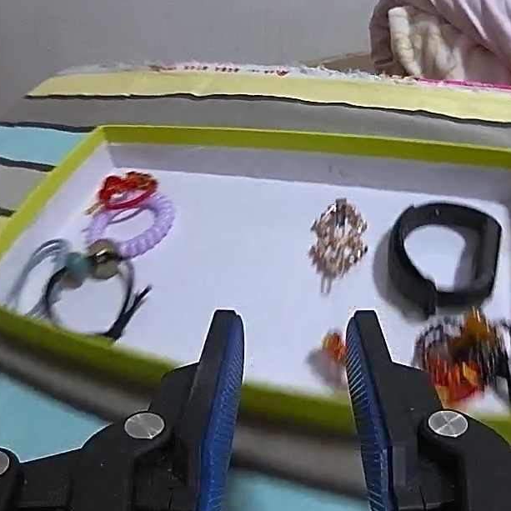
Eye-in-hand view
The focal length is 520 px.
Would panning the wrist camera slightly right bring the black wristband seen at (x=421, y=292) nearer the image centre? yes
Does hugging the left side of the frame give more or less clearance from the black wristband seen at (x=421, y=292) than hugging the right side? more
